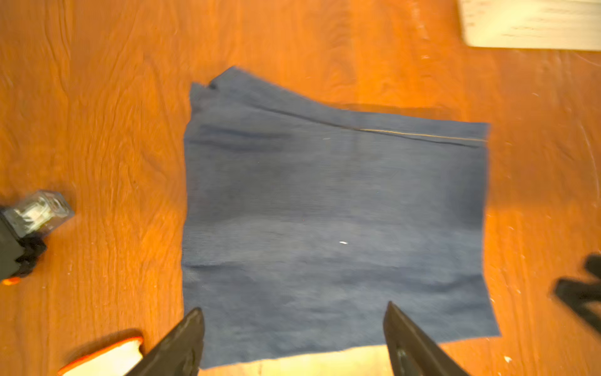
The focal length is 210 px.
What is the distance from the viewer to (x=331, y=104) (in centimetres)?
26.3

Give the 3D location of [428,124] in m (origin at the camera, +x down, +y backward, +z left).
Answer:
(-0.086, -0.274, -0.174)

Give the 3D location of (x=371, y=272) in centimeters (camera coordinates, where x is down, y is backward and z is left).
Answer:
(8.3, -24.2, -8.8)

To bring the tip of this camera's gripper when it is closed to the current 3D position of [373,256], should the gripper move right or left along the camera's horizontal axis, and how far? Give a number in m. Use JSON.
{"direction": "right", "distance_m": 0.091}

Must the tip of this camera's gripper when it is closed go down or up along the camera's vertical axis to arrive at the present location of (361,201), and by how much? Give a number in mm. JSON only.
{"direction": "up", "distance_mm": 44}

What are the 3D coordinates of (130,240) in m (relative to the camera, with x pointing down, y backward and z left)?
(0.044, -0.222, 0.174)

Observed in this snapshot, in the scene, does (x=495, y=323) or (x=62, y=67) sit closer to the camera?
(x=62, y=67)

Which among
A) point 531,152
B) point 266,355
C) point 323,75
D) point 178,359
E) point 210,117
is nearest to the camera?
point 178,359

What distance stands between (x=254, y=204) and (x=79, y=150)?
0.641ft

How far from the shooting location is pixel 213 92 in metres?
0.248

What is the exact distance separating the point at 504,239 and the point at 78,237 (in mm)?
497

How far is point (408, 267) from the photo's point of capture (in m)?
0.247

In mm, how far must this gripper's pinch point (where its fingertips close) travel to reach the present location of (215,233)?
159

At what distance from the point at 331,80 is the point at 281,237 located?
0.632 ft

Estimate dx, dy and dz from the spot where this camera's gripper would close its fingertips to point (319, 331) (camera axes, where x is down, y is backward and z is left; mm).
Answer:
(90, -138, -28)

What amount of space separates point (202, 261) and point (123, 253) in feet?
0.273

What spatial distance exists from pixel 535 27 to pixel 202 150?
46.7 centimetres

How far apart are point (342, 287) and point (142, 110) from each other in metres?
0.294

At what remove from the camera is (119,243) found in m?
0.221

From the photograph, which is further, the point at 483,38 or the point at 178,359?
the point at 483,38

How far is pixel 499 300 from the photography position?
261 millimetres

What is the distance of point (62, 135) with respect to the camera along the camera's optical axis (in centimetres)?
22.7

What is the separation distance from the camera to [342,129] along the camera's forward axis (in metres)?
0.259

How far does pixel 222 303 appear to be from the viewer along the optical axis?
0.218 m

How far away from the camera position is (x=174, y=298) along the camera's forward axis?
220 millimetres

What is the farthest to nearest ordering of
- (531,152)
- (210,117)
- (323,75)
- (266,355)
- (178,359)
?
(531,152)
(323,75)
(210,117)
(266,355)
(178,359)

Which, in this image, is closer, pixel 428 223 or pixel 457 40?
pixel 428 223
